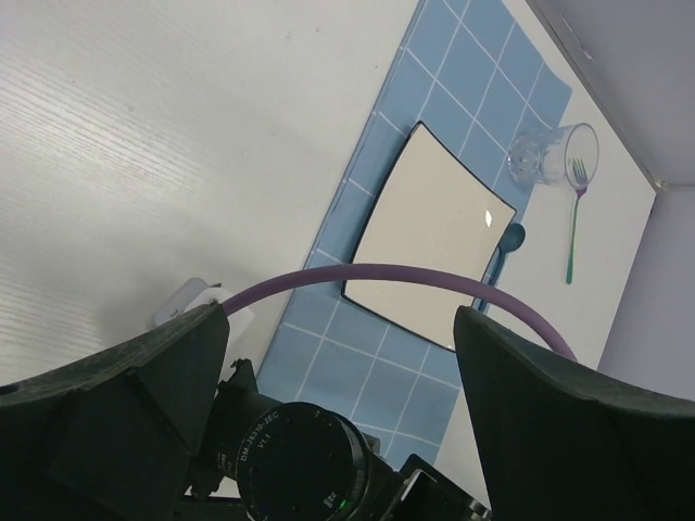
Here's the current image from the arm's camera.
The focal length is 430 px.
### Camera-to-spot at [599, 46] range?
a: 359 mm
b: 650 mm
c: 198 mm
b: 650 mm

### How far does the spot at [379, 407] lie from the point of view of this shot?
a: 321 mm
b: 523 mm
b: 523 mm

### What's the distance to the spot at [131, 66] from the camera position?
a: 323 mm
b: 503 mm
a: 323 mm

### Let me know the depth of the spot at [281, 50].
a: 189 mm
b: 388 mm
b: 388 mm

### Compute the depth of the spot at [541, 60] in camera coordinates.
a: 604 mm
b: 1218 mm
a: 604 mm

